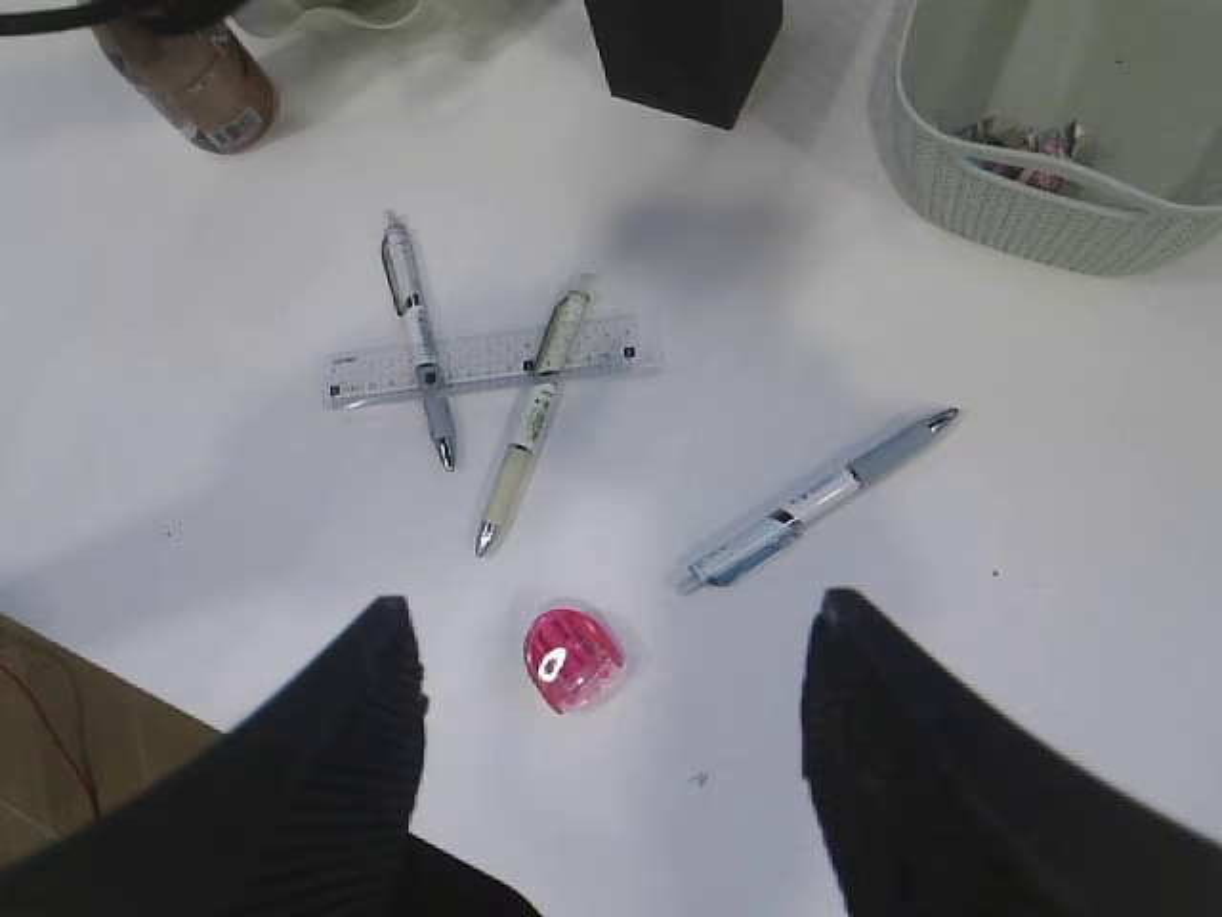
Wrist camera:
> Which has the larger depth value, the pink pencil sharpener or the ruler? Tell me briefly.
the ruler
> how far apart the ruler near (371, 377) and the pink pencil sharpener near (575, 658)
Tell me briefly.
Close to 17.6 centimetres.
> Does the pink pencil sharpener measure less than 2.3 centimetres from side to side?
nope
